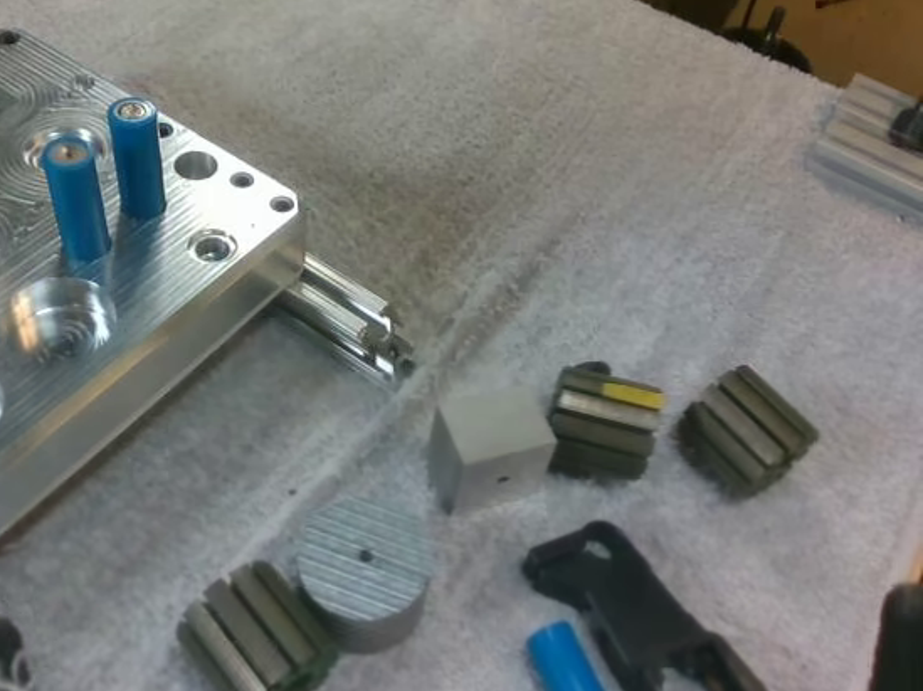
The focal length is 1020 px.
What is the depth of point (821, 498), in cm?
42.2
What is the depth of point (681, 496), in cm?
41.6
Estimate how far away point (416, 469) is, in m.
0.410
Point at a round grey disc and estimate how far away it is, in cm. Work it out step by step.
Pixel: (363, 562)
Edges: (342, 647), (381, 505)
Size in pixels = sqrt((381 - 342)^2 + (647 - 505)^2) = 147 px
Physical size: about 5.1 cm
Distance from the camera = focal length * physical size / size in pixels = 1020 * 5.1 / 147 = 35.4 cm
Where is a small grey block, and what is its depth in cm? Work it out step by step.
Pixel: (491, 441)
Edges: (429, 459), (555, 439)
Size in pixels = sqrt((555 - 429)^2 + (459 - 439)^2) = 128 px
Physical size: about 5.1 cm
Distance from the camera = focal length * physical size / size in pixels = 1020 * 5.1 / 128 = 40.6 cm
